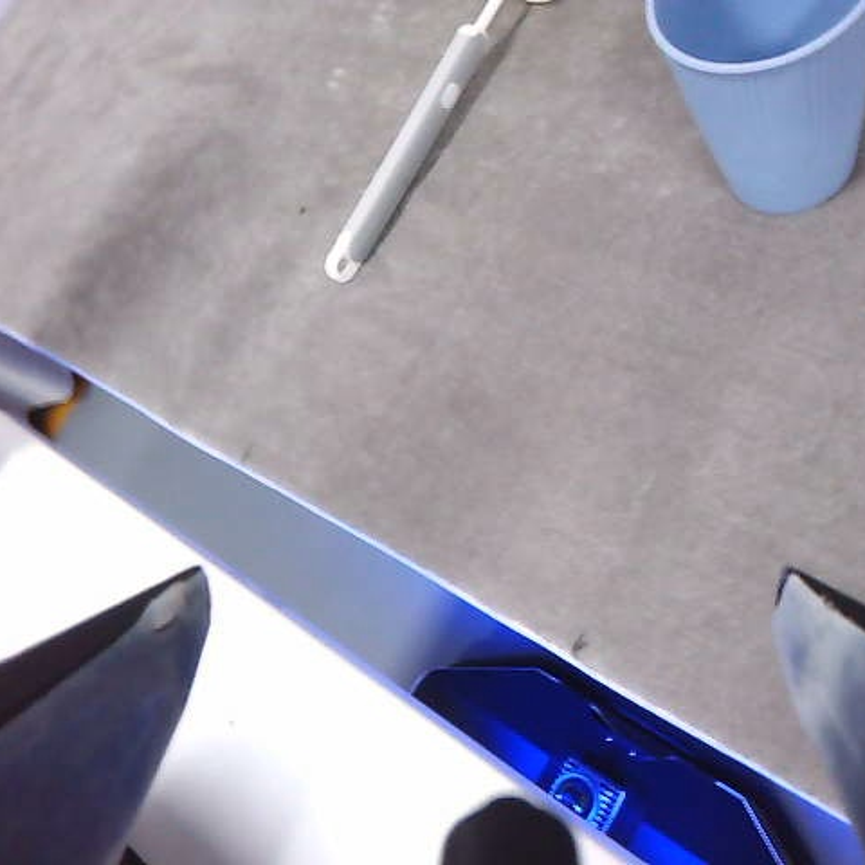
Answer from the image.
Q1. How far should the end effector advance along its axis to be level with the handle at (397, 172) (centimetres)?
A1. About 36.7 centimetres

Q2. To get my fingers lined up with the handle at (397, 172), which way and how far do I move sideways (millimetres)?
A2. Left: 56 millimetres

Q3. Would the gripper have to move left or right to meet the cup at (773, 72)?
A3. Right

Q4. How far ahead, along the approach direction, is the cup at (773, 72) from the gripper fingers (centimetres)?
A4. About 18.4 centimetres

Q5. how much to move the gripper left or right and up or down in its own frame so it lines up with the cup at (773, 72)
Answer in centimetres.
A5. Right: 9.4 centimetres, up: 8.5 centimetres

